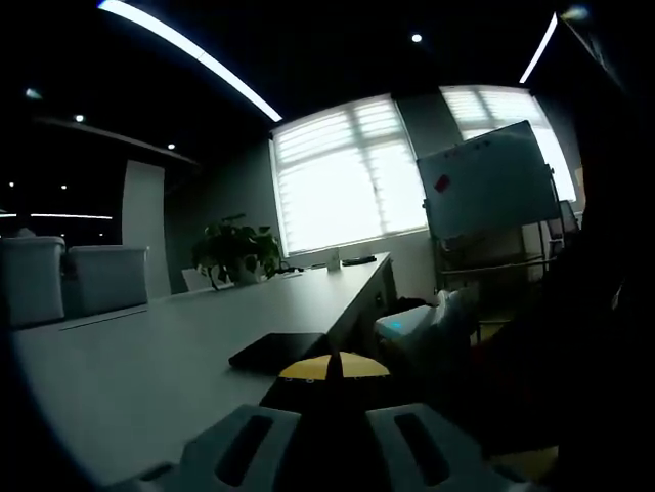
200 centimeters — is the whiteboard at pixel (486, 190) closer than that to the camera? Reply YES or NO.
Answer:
YES
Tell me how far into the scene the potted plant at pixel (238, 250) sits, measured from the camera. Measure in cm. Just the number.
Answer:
87.1
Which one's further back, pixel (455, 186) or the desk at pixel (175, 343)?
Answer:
pixel (455, 186)
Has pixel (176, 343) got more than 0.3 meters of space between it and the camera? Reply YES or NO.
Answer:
NO
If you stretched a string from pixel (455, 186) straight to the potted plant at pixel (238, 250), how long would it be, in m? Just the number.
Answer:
1.307
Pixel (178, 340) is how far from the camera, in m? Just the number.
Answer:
0.173
